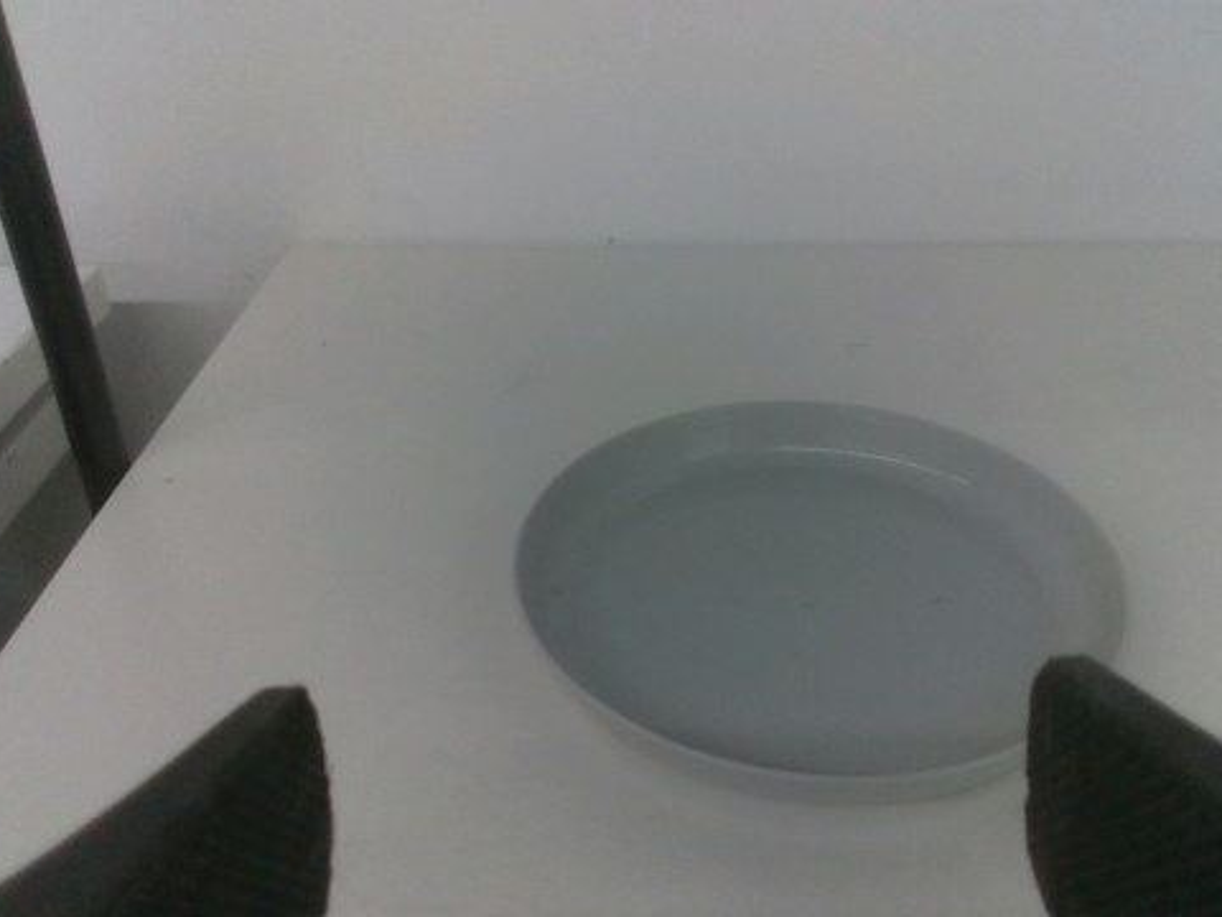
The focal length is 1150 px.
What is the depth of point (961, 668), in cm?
34.6
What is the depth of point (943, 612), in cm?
36.9
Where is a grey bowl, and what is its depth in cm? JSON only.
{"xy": [813, 574], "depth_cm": 38.7}
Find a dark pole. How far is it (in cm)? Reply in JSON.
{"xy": [87, 436], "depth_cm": 42.6}
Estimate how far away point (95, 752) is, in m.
0.323
